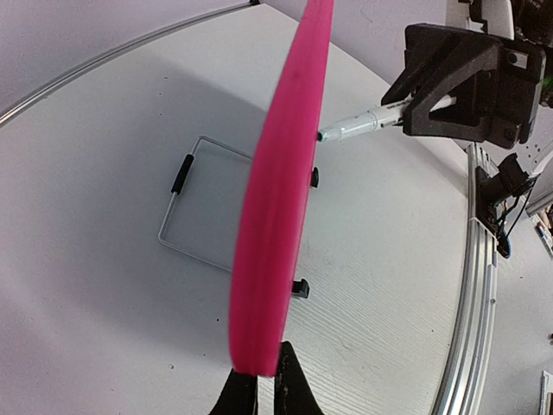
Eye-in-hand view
How much does the wrist need to advance for the fingertips to be even with the white marker located at (373, 120)?
1. 6 centimeters 2. 4 centimeters
1
Compute the lateral displacement of the white marker located at (373, 120) from the center of the fingertips.
1. left by 5 centimeters 2. right by 5 centimeters
2
From the hand camera, give the white marker located at (373, 120)'s vertical offset from the gripper centerline.
1. down by 7 centimeters 2. up by 7 centimeters
2
